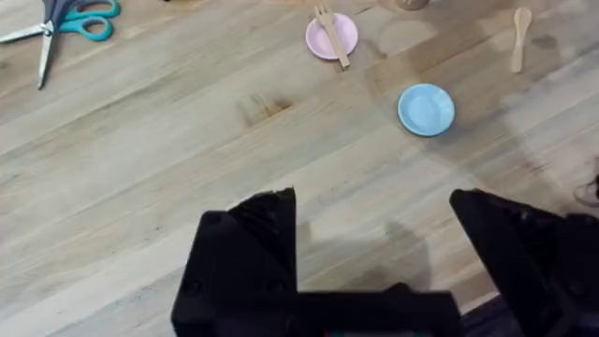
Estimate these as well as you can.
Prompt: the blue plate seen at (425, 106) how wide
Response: roughly 0.079 m

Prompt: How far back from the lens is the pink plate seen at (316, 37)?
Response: roughly 0.527 m

